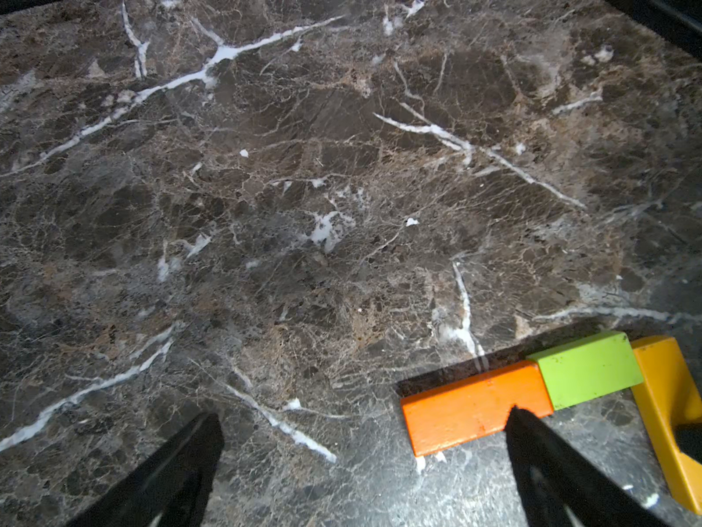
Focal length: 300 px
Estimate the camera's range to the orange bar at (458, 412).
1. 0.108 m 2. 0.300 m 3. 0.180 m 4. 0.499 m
3
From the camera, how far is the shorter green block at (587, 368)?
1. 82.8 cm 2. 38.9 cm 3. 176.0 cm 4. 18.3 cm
4
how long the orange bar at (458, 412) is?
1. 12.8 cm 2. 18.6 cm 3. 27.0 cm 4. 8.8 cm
4
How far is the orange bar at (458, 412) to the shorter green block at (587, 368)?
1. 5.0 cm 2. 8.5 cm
2
